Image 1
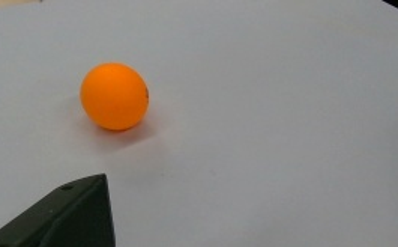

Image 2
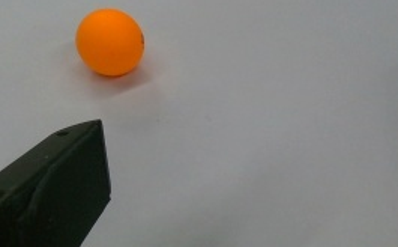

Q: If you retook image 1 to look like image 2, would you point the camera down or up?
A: down
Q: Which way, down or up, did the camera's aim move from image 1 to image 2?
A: down
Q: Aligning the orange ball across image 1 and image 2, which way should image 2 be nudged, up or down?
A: down
